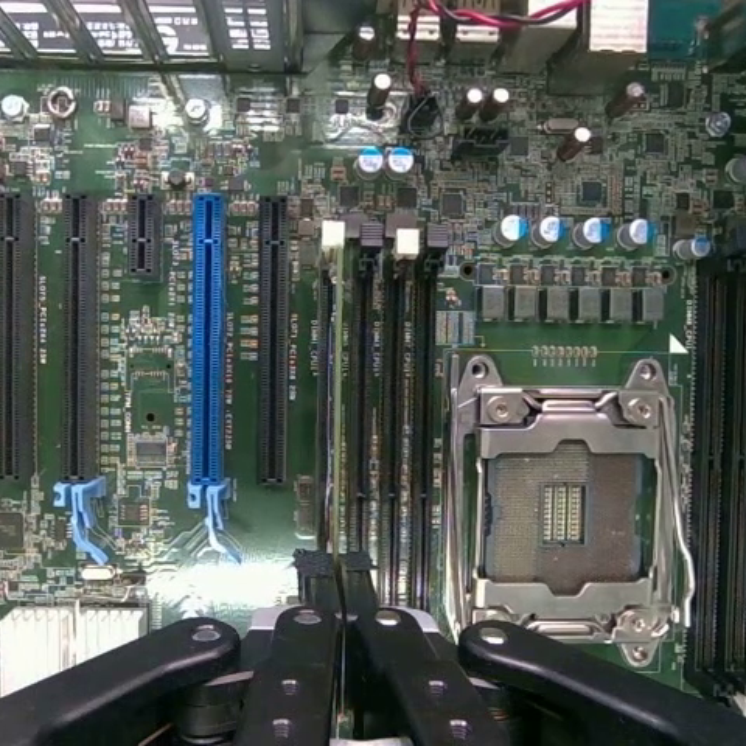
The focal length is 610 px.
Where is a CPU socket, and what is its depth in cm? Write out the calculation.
Pixel: (561, 493)
Opposite edges: (445, 507), (681, 513)
Apparent span = √((681 - 445)² + (513 - 507)²) = 236 px
Physical span ≈ 7.9 cm
Depth = focal length × physical span / apparent span = 610 × 7.9 / 236 = 20.4 cm
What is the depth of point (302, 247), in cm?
20.0
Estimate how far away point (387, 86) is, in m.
0.19
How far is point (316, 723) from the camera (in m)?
0.07
